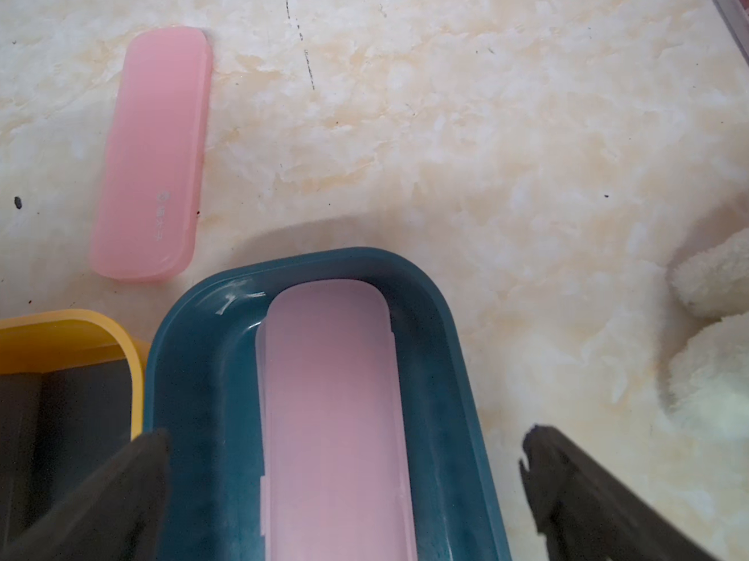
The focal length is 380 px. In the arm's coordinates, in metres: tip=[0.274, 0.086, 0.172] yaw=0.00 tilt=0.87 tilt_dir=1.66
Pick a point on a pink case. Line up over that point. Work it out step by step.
Pink case: pixel (330, 411)
Spot straight below the gripper: (374, 440)
Offset right in the image: about -0.025 m
Offset up in the image: about 0.014 m
Image right, in the arm's axes = (cos(yaw), sin(yaw)) = (cos(0.00), sin(0.00)) = (1.000, 0.000)
Image up, in the arm's axes = (-sin(yaw), cos(yaw)) = (0.000, 1.000)
Move = offset right * image right + offset up * image up = -0.025 * (1.000, 0.000) + 0.014 * (0.000, 1.000) = (-0.025, 0.014) m
New position = tip + move = (0.274, 0.086) + (-0.025, 0.014) = (0.249, 0.100) m
Length of the move = sqrt((-0.025)^2 + 0.014^2) = 0.029 m
Lined up before moving (within 0.02 m)? 0.029 >= 0.02, so no
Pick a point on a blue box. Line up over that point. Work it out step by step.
Blue box: pixel (449, 336)
Spot straight below the gripper: (374, 440)
Offset right in the image: about 0.041 m
Offset up in the image: about 0.049 m
Image right, in the arm's axes = (cos(yaw), sin(yaw)) = (cos(0.00), sin(0.00)) = (1.000, 0.000)
Image up, in the arm's axes = (-sin(yaw), cos(yaw)) = (0.000, 1.000)
Move = offset right * image right + offset up * image up = 0.041 * (1.000, 0.000) + 0.049 * (0.000, 1.000) = (0.041, 0.049) m
New position = tip + move = (0.274, 0.086) + (0.041, 0.049) = (0.315, 0.135) m
Length of the move = sqrt(0.041^2 + 0.049^2) = 0.064 m
Lined up before moving (within 0.02 m)? 0.064 >= 0.02, so no
